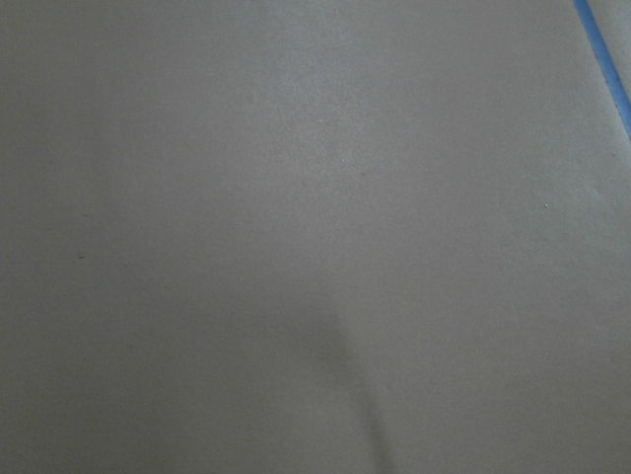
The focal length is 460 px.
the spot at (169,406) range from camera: 0.21 metres.
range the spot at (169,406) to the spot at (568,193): 0.25 metres.
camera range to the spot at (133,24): 0.26 metres.
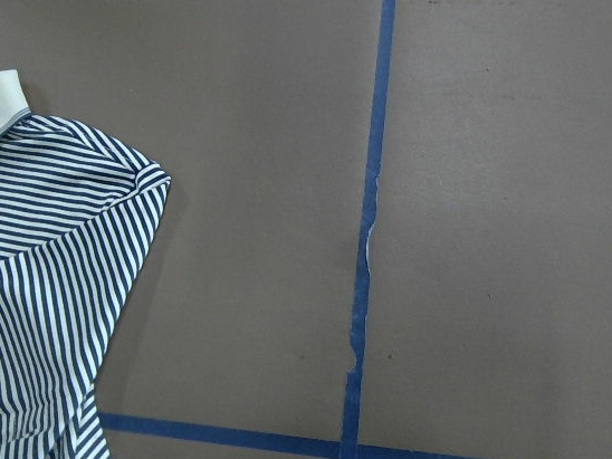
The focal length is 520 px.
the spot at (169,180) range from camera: 0.37 metres.
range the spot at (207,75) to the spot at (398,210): 0.18 metres.
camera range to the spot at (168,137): 0.39 metres.
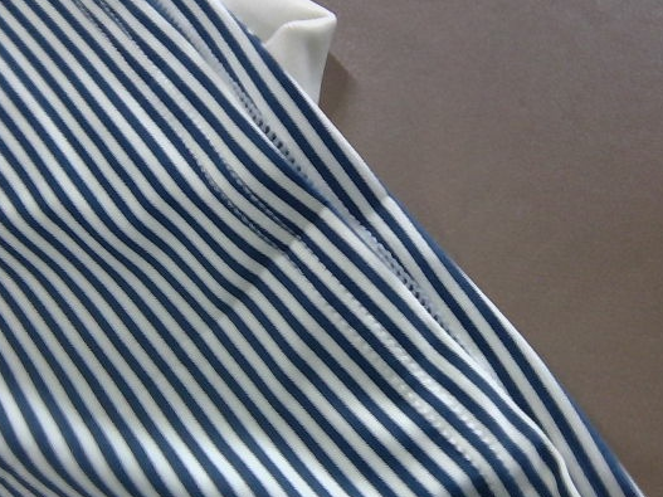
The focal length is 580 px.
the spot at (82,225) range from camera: 0.17 metres.
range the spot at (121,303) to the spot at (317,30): 0.10 metres.
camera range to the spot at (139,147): 0.18 metres.
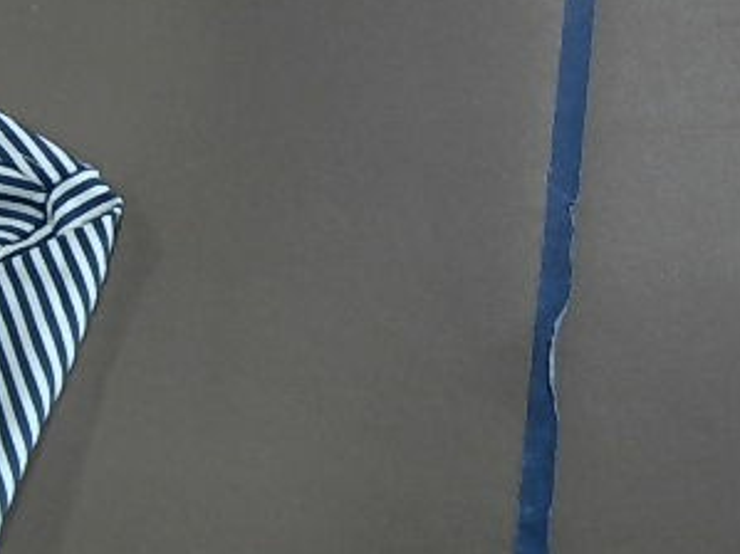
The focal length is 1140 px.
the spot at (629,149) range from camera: 0.37 metres.
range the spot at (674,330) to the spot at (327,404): 0.11 metres.
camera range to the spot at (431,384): 0.35 metres.
